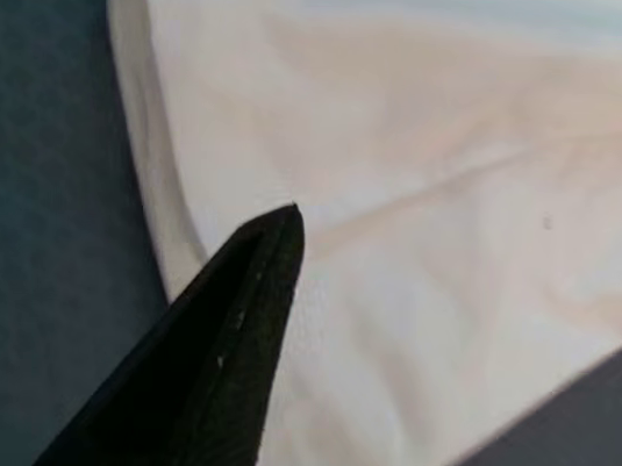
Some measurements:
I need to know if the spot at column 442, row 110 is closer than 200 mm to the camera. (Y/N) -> N.
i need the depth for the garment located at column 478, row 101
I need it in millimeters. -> ~279 mm.
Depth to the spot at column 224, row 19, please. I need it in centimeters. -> ~20.9 cm.
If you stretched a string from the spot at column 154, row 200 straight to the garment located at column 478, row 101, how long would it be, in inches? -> ~4.9 in.
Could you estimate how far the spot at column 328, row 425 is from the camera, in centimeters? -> ~25.1 cm.
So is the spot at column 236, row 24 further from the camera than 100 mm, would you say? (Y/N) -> Y.
